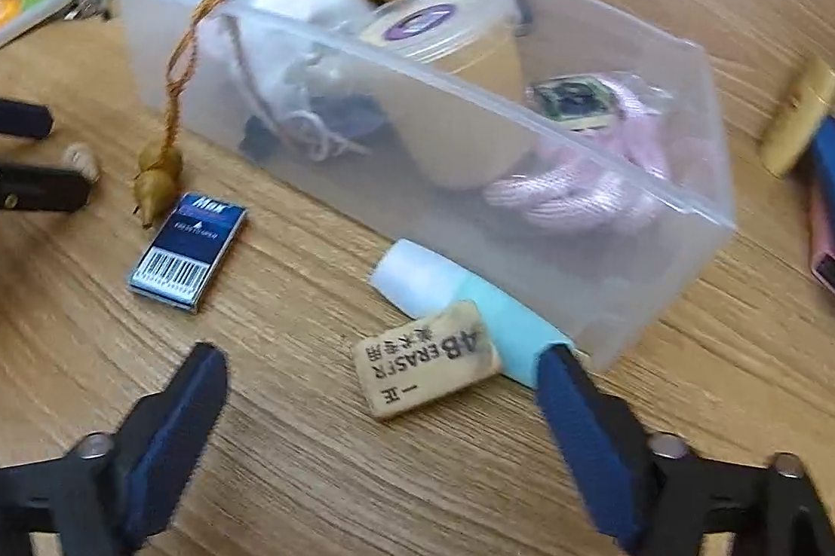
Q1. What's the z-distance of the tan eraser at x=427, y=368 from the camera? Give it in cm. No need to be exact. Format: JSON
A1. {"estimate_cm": 13}

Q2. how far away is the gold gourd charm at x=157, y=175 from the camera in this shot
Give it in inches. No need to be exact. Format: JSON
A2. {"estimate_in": 7}

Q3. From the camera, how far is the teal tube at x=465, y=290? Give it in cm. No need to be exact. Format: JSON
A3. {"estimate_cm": 15}

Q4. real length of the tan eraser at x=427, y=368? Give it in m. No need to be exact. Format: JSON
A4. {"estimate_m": 0.04}

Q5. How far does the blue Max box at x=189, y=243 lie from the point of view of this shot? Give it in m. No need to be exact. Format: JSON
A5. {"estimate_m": 0.16}

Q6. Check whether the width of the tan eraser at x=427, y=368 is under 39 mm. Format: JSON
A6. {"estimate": true}

